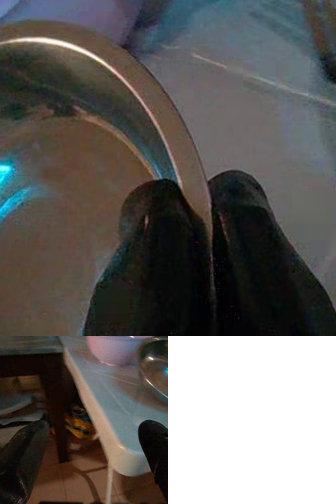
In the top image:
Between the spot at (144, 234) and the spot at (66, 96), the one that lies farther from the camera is the spot at (66, 96).
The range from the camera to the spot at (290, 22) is 15.9 cm.
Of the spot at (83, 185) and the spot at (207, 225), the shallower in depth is the spot at (207, 225).
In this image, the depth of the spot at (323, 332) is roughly 5.9 cm.
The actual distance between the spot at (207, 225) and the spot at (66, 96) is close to 7.6 cm.
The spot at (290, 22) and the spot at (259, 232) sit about 11.5 cm from each other.
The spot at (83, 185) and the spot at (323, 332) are 9.3 cm apart.
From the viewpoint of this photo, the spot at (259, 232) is 7.0 cm away.
